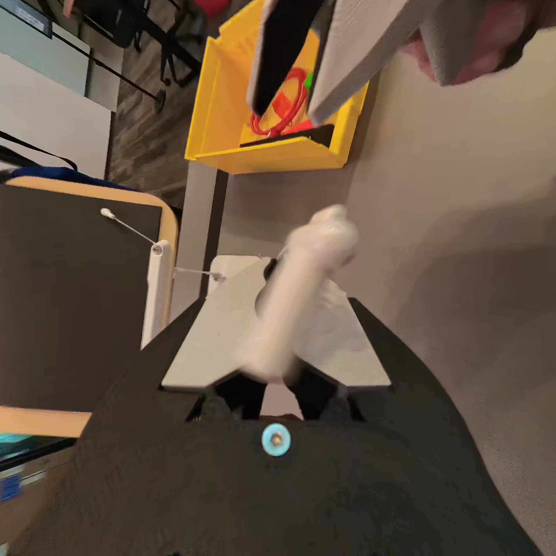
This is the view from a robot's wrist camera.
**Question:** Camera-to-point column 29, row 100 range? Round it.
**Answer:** Roughly 3.1 meters

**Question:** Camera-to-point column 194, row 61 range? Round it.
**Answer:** Roughly 2.0 meters

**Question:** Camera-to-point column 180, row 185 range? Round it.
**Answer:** Roughly 2.2 meters

